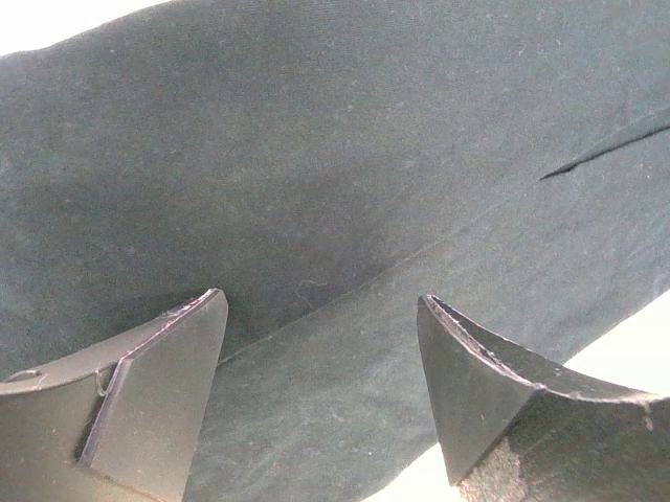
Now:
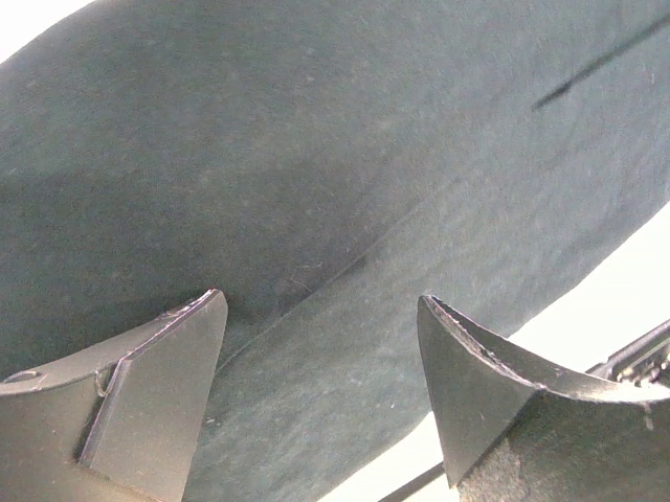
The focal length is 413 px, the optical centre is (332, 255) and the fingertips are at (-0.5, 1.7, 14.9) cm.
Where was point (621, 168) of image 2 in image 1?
[615, 255]
